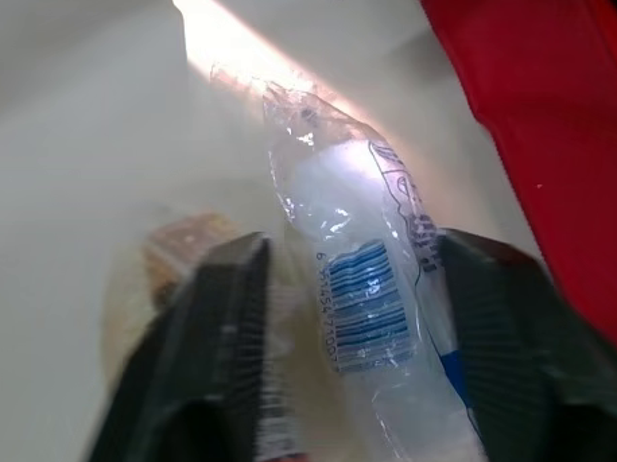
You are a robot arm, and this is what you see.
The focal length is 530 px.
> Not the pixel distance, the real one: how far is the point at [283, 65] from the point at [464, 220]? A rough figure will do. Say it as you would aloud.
seven centimetres
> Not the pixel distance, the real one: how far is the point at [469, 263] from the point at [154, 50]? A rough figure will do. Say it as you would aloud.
twelve centimetres
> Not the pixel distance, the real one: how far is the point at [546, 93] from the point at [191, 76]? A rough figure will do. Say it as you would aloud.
nine centimetres
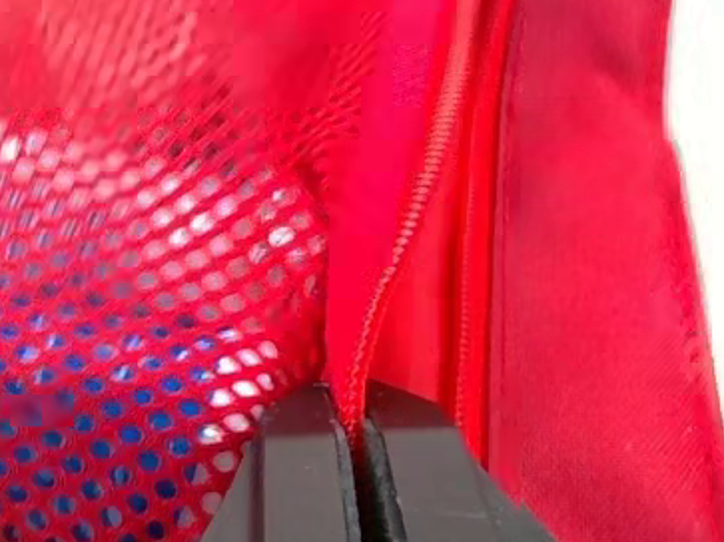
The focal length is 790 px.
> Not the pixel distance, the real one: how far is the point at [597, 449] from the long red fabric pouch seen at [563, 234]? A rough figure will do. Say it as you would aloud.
four centimetres
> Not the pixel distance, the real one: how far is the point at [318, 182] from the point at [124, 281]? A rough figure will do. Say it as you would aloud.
three centimetres
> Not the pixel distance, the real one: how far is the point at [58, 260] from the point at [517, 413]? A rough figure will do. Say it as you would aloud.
seven centimetres
